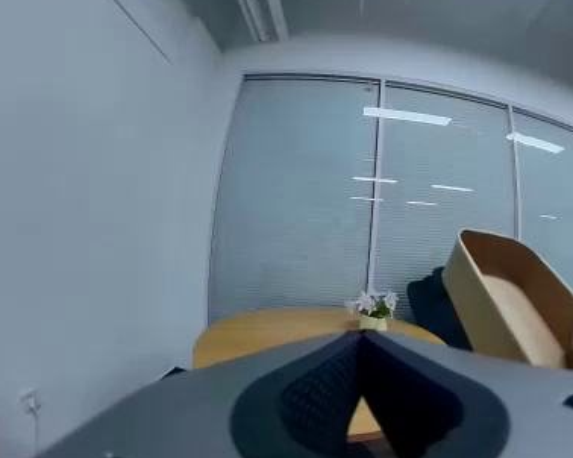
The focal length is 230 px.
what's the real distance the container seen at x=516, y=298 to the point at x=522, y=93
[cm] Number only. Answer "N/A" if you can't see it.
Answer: 228
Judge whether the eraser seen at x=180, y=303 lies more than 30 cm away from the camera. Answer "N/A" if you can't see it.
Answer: N/A
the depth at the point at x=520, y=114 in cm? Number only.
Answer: 108
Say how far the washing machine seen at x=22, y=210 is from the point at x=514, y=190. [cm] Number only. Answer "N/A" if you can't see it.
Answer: N/A
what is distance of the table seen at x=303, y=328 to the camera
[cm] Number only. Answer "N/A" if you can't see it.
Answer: 98
